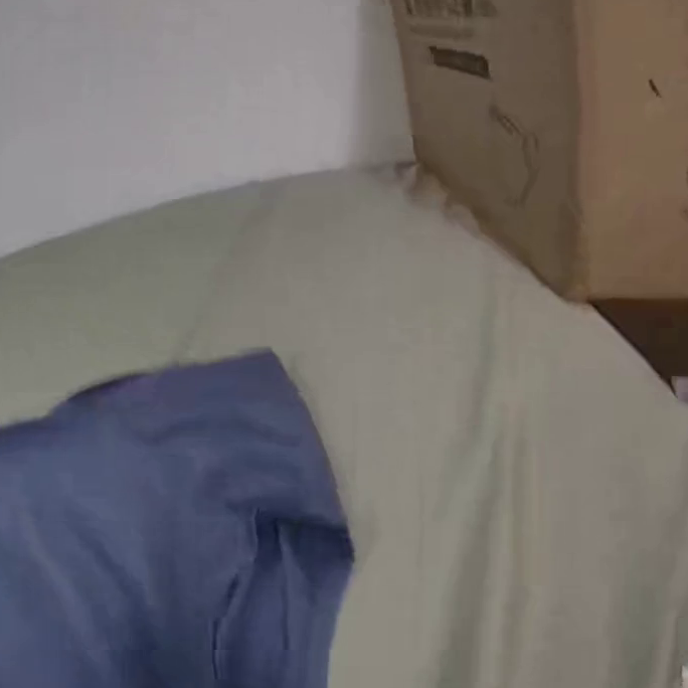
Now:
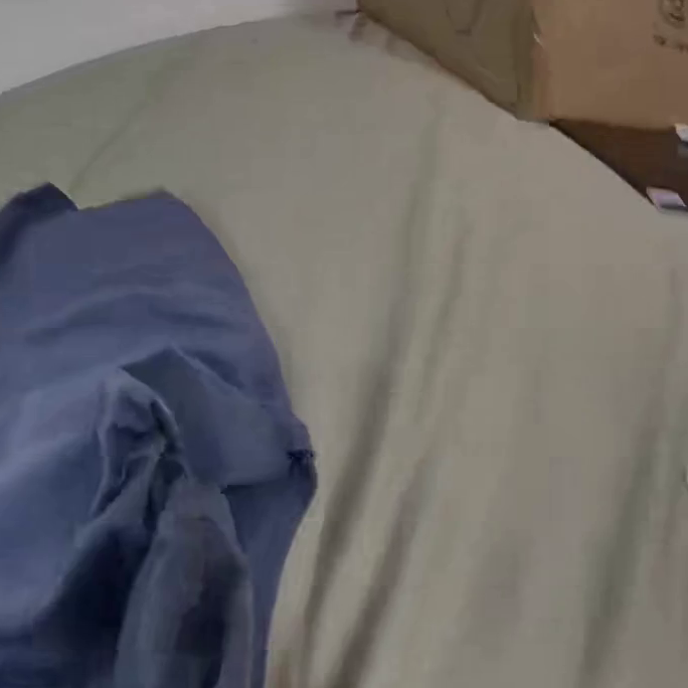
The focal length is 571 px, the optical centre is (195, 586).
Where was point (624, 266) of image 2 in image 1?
[646, 464]
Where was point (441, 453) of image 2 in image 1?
[487, 651]
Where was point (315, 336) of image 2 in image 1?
[392, 540]
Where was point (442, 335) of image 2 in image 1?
[493, 544]
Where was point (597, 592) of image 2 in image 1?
out of view
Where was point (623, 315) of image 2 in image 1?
[641, 517]
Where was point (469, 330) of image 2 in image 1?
[515, 539]
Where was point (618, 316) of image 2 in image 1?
[636, 518]
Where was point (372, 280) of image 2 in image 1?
[439, 486]
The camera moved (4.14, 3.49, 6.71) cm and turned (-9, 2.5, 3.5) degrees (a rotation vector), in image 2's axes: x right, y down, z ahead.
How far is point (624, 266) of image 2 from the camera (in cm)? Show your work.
Same point in image 1: (646, 464)
Lens distortion: too large to triangulate
Depth ≈ 23.1 cm
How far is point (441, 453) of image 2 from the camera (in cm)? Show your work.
Same point in image 1: (487, 651)
Lens distortion: too large to triangulate
Depth ≈ 21.0 cm
